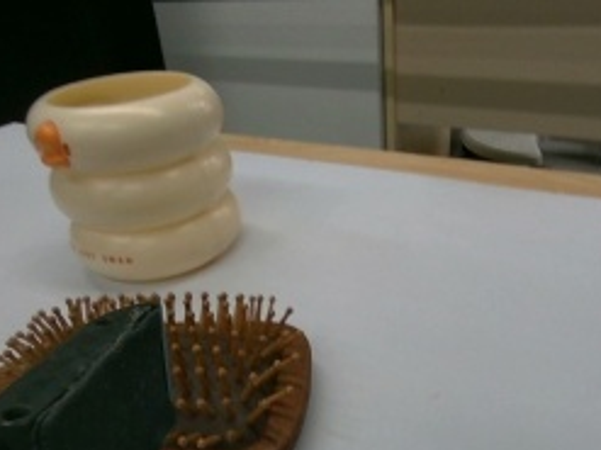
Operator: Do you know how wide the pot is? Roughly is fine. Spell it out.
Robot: nine centimetres
